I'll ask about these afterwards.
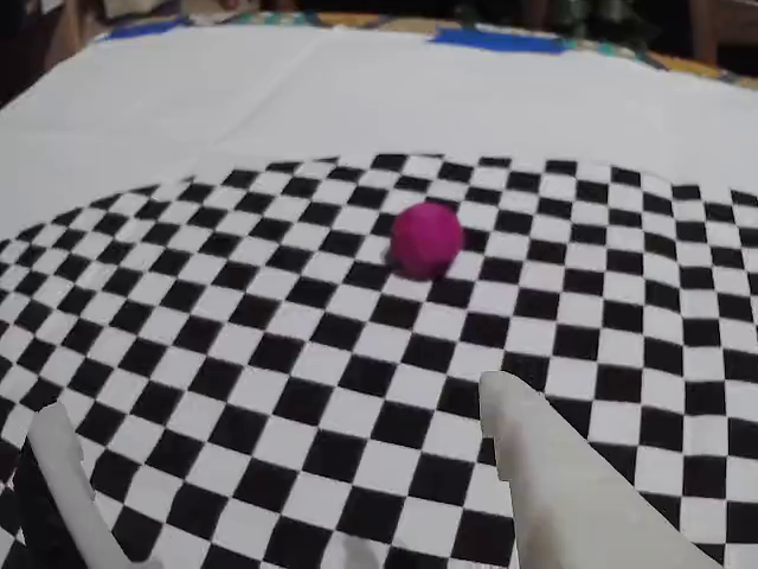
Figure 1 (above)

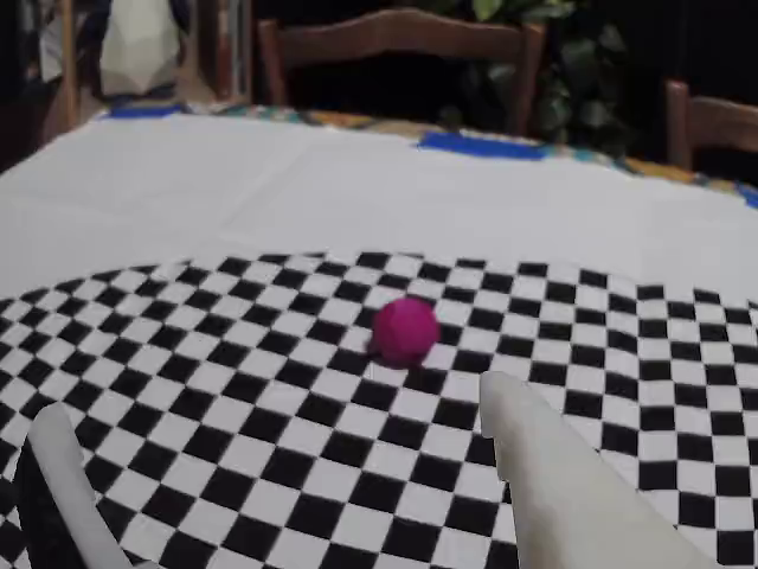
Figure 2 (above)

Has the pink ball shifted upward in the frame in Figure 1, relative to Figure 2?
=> yes
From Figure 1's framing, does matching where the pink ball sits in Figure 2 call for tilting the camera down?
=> no
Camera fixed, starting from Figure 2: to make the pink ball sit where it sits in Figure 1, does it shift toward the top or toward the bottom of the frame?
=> toward the top
